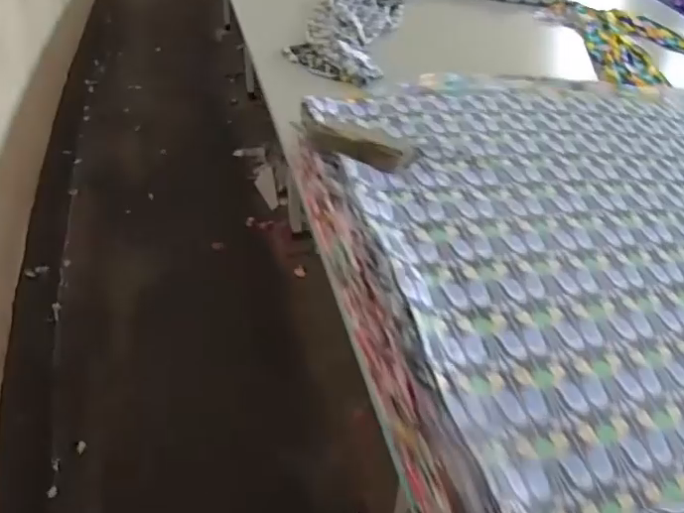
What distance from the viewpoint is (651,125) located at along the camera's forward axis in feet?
3.505

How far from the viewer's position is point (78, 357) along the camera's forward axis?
1.711 meters

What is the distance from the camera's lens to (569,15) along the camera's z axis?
6.220 feet

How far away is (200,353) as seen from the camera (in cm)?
177.6

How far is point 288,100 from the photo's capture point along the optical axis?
50.31 inches

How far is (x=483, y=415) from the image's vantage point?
0.535 m

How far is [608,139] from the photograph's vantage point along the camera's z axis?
39.07 inches

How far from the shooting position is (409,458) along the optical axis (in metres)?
0.606
